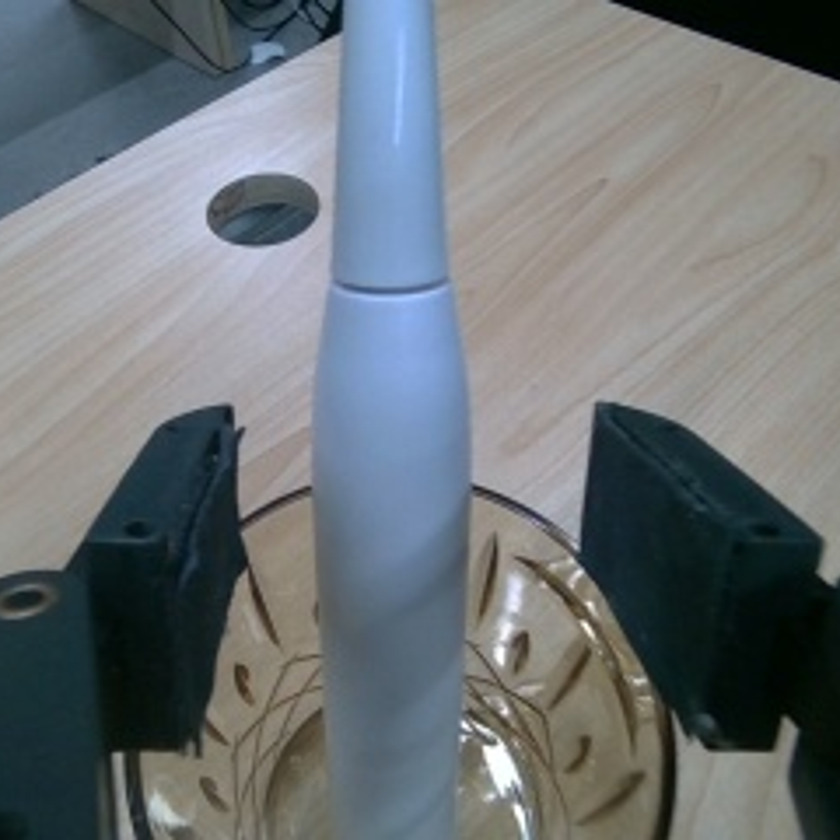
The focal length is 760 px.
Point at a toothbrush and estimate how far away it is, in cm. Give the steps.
Pixel: (390, 414)
Edge pixels: (316, 420), (467, 420)
Apparent size = 467 - 316 = 151 px
Physical size ≈ 1.7 cm
Distance = focal length · physical size / apparent size = 760 · 1.7 / 151 = 8.6 cm
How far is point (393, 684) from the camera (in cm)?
9.4
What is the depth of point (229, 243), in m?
0.319
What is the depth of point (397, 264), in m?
0.077
